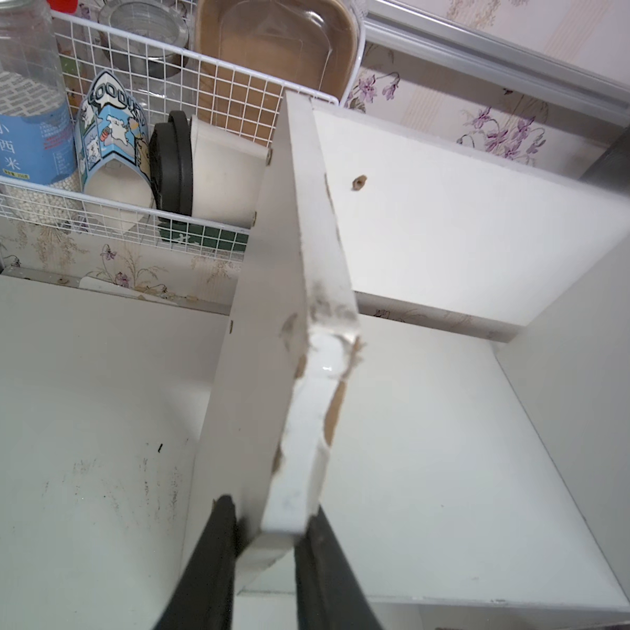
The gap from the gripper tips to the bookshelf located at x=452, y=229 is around 14.9 cm.
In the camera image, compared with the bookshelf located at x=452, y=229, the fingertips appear lower.
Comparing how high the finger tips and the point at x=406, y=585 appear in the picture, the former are higher.
